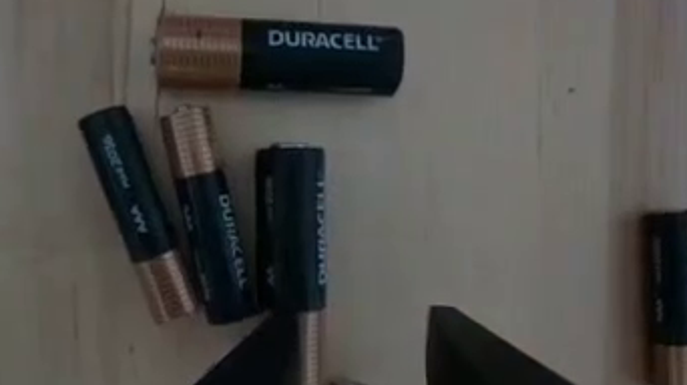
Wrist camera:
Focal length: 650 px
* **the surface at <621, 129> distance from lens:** 16 centimeters
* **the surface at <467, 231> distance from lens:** 15 centimeters
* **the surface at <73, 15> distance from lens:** 13 centimeters
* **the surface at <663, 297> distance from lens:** 15 centimeters
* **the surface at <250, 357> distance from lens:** 8 centimeters
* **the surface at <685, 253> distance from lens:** 15 centimeters
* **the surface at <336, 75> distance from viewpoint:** 13 centimeters
